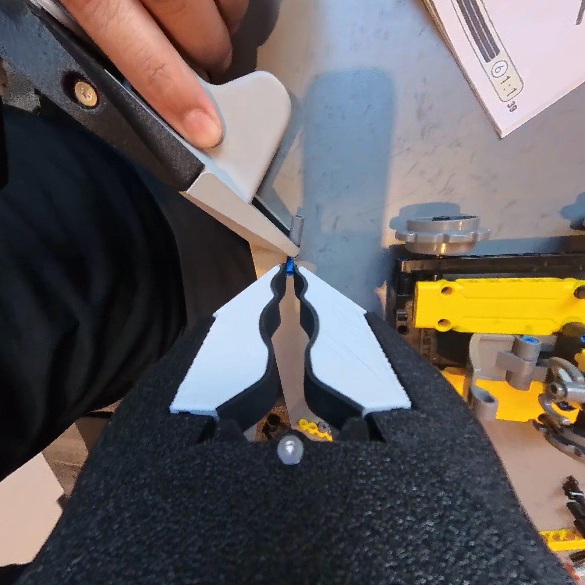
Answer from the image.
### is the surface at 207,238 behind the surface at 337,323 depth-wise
yes

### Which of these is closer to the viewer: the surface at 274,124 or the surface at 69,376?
the surface at 274,124

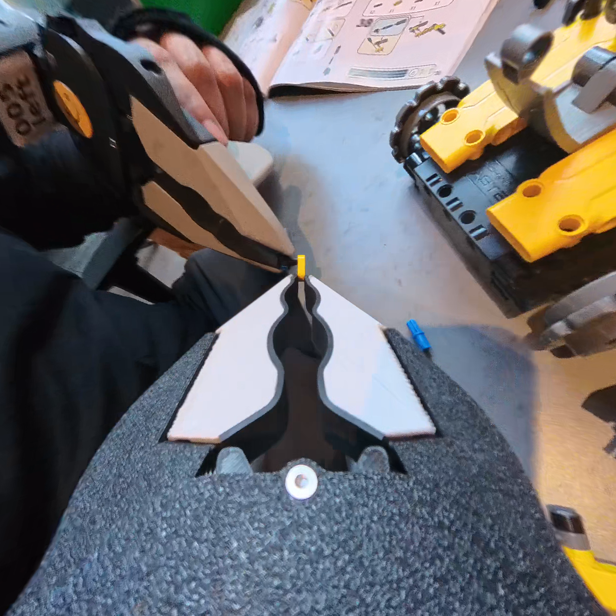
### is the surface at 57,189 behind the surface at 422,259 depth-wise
yes

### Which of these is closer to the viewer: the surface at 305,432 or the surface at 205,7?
the surface at 305,432

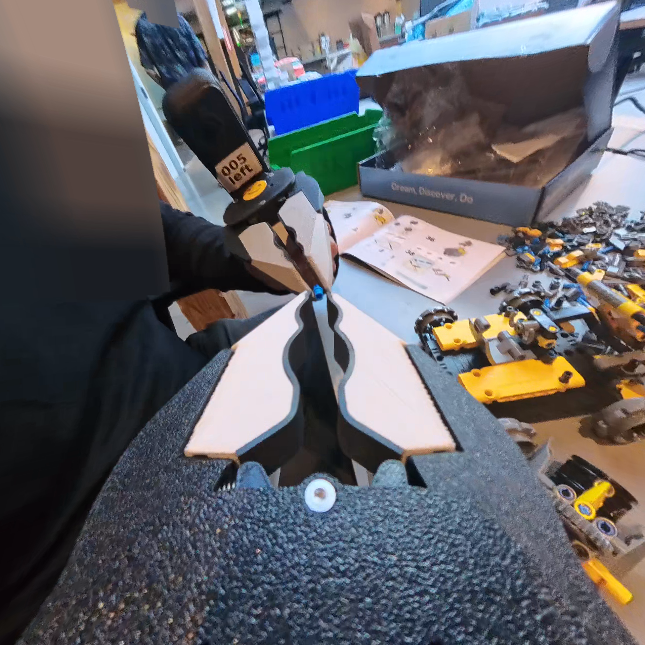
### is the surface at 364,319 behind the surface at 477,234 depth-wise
no

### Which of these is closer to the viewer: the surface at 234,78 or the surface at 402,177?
the surface at 402,177

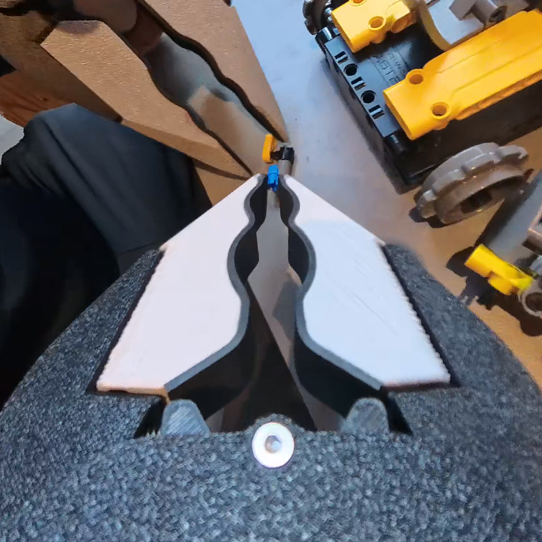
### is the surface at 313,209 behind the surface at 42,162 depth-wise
no

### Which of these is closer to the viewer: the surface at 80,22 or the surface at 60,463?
the surface at 60,463

